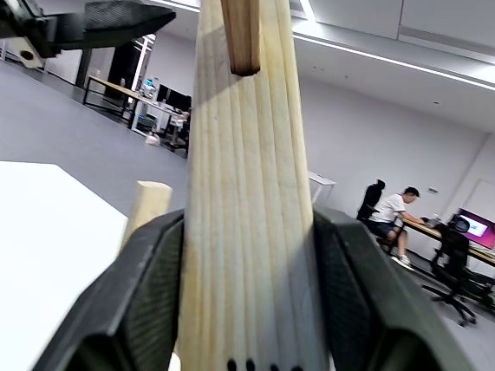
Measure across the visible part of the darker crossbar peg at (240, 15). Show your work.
True size ≈ 1.1 cm
Endpoints: (223, 16), (258, 15)
Apparent size = sqrt((258 - 223)^2 + (16 - 15)^2) = 35 px
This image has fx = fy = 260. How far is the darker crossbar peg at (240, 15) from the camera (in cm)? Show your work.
Depth = focal length * true size / apparent size = 260 * 1.1 / 35 = 8.2 cm
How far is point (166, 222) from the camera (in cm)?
7.9
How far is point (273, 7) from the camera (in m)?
0.105
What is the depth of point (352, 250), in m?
0.062
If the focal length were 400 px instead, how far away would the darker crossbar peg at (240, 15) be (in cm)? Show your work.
Depth = focal length * true size / apparent size = 400 * 1.1 / 35 = 12.6 cm
